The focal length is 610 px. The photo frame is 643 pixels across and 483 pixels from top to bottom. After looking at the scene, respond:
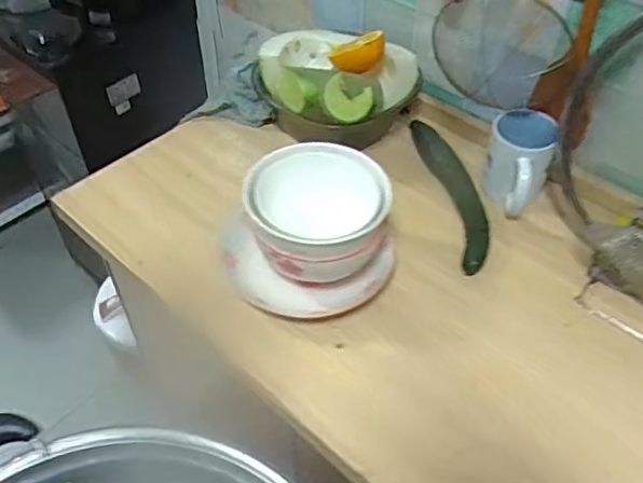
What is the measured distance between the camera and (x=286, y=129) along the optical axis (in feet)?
2.880

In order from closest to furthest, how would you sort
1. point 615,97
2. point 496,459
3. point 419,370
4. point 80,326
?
point 496,459
point 419,370
point 615,97
point 80,326

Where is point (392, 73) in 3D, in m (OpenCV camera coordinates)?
(0.098, -0.233, 0.841)

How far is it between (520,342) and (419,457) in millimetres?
172

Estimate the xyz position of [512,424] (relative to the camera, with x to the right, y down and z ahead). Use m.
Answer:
(0.185, 0.177, 0.585)

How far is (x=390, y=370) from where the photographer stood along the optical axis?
24.60 inches

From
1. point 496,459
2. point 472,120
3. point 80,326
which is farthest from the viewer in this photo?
point 80,326

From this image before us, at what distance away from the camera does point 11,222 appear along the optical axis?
66.16 inches

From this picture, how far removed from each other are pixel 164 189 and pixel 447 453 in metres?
0.487

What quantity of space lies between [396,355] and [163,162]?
43.0 centimetres

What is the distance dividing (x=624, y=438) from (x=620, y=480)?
4.4cm

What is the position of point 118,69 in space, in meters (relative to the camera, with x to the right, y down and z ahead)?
(-0.389, -0.329, 1.159)

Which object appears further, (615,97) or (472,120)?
(472,120)

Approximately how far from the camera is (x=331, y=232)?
0.615 m

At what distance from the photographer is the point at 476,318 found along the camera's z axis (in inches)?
26.19

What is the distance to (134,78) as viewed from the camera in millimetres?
1187

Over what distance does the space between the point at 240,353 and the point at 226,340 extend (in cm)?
2.1

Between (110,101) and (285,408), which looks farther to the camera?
(110,101)

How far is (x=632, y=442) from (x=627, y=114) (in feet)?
1.211

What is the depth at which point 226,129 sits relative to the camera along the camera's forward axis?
87.5 centimetres

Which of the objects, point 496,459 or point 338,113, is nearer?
point 496,459

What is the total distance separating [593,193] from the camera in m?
0.762

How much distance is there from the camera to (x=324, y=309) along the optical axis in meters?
0.634
